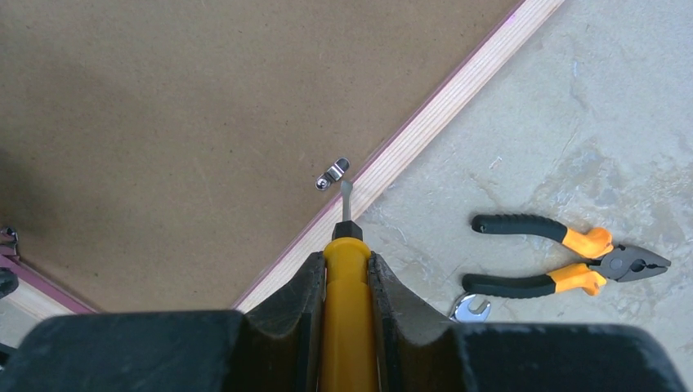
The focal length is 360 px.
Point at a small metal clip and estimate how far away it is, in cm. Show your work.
Pixel: (333, 175)
Edges: (317, 189), (348, 161)
Size in the image = √((348 - 317)² + (189 - 161)²) = 42 px
Physical size ≈ 2.3 cm
Depth = focal length · physical size / size in the image = 360 · 2.3 / 42 = 19.7 cm
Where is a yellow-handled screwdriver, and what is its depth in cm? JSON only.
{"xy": [347, 361], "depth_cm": 9.0}
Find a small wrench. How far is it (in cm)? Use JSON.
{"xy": [465, 312], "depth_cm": 23.5}
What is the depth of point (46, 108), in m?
0.172
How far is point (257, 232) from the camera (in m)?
0.200
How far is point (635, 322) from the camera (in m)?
0.259
